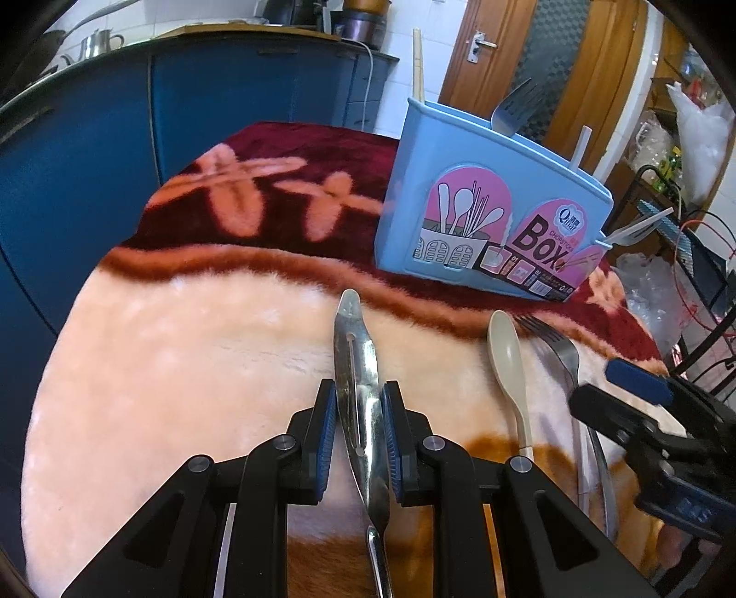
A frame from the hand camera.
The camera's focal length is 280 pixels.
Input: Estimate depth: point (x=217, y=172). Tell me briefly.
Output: Maybe 0.229 m.
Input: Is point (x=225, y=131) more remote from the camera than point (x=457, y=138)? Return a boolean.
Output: True
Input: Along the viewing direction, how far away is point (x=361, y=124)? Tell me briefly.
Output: Around 1.168 m.
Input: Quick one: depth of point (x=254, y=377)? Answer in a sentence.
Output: It's roughly 0.119 m from the lens.
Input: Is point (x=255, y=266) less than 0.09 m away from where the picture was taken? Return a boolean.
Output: False
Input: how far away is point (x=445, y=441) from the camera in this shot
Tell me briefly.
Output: About 0.079 m from the camera.
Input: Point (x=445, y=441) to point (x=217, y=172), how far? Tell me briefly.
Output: Around 0.288 m.
